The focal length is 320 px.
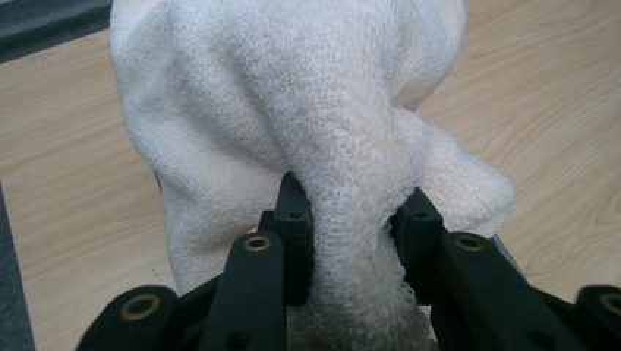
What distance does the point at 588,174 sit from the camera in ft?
1.099

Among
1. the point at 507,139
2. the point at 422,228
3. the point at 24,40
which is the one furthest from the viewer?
the point at 24,40

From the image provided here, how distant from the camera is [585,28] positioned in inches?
16.10

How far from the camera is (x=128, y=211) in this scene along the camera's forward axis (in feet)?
1.007

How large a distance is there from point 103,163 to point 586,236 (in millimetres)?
491

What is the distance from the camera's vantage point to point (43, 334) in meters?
0.268

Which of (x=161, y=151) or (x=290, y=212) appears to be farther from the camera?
(x=161, y=151)

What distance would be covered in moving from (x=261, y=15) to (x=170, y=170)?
6.7 centimetres

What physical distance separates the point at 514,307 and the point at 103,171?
36.4 centimetres

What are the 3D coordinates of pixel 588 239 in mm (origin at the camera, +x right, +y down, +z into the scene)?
(273, 62, 310)

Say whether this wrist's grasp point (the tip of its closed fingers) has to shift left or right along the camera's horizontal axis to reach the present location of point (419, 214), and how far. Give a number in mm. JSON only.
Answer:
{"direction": "right", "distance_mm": 18}

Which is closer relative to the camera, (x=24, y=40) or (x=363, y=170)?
(x=363, y=170)

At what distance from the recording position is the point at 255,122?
0.095 metres

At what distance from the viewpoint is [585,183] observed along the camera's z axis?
13.04 inches

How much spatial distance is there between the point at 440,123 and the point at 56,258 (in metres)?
0.406

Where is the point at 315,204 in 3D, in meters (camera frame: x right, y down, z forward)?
(0.001, 0.007, 0.084)

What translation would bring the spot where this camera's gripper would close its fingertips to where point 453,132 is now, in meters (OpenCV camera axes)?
(0.147, -0.055, 0.235)

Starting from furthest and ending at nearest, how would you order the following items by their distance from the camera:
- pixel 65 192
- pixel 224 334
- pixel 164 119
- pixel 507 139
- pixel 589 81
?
1. pixel 589 81
2. pixel 507 139
3. pixel 65 192
4. pixel 164 119
5. pixel 224 334

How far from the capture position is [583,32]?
0.406m

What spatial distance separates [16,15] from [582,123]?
62.74 inches

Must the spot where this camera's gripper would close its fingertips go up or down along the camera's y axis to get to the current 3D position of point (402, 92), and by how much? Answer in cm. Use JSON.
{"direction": "up", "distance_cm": 4.0}

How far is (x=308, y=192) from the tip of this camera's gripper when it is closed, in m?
0.028

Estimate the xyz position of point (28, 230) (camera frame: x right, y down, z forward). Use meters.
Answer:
(-0.267, 0.052, 0.298)

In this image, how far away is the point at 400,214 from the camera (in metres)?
0.084

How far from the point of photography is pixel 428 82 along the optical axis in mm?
136

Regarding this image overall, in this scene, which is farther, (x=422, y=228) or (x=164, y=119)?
(x=164, y=119)
